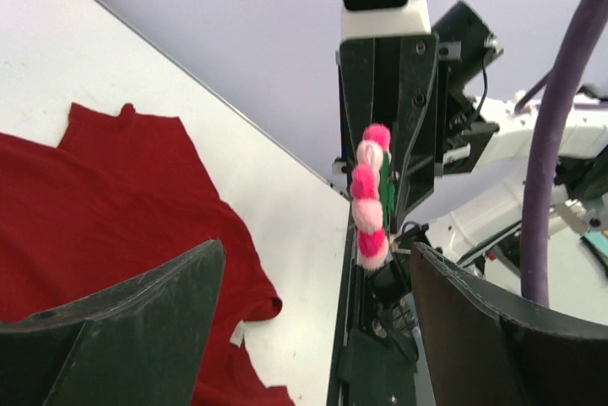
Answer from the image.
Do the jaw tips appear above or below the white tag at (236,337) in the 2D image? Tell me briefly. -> The jaw tips appear above the white tag at (236,337) in the 2D image.
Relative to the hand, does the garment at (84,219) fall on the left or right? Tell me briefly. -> The garment at (84,219) is positioned to the gripper's left.
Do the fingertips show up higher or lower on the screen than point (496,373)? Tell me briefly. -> The fingertips are higher in the photo.
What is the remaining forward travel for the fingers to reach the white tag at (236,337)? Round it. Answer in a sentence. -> Depth-wise, along the approach, the white tag at (236,337) lies in front of the fingers by 6 centimeters.
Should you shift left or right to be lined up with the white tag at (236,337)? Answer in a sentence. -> Relative to my fingers, the white tag at (236,337) is on my left.
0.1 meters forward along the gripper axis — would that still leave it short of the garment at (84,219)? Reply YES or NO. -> YES
